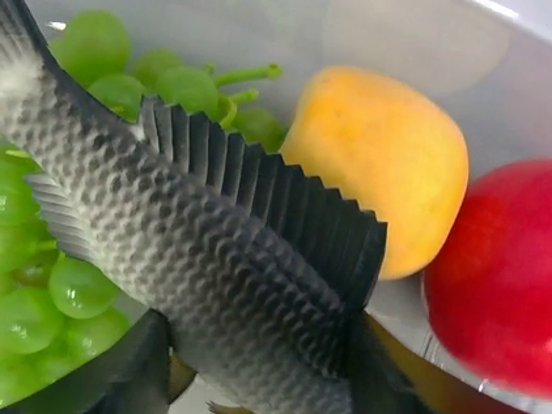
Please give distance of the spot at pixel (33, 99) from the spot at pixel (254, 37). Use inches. 3.6 inches.
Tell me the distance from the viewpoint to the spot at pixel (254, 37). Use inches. 7.2 inches.
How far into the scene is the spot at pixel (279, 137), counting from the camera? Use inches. 6.3 inches.
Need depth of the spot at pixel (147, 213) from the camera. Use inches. 4.6 inches.
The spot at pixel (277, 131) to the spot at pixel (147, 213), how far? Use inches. 2.3 inches.
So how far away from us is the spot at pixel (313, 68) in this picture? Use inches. 7.4 inches.
